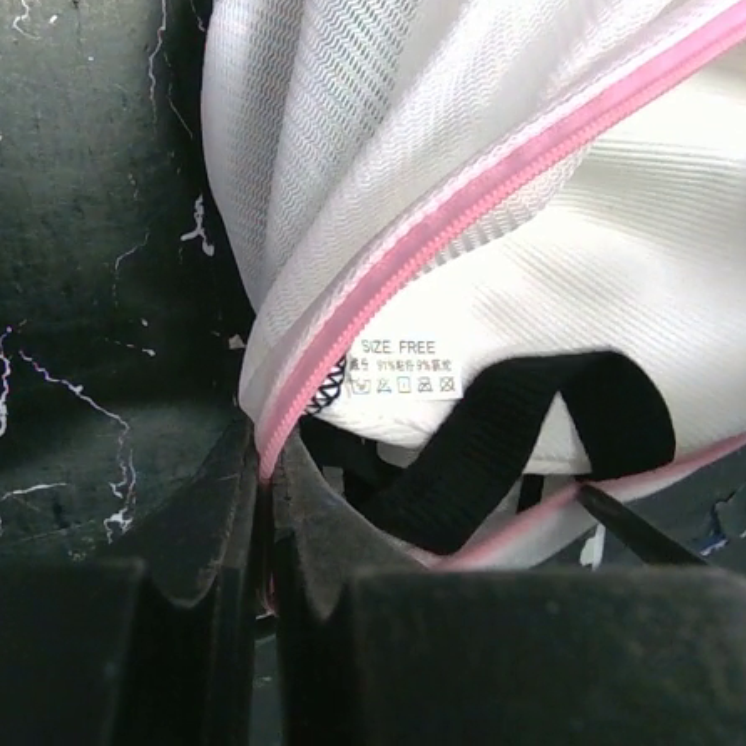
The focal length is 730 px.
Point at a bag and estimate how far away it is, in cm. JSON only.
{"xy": [516, 119], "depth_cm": 11.6}
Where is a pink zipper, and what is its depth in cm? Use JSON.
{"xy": [654, 77], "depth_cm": 10.8}
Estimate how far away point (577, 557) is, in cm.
30.5
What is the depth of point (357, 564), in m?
0.079
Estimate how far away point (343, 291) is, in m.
0.113
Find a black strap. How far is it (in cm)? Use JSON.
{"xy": [437, 502], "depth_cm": 14.7}
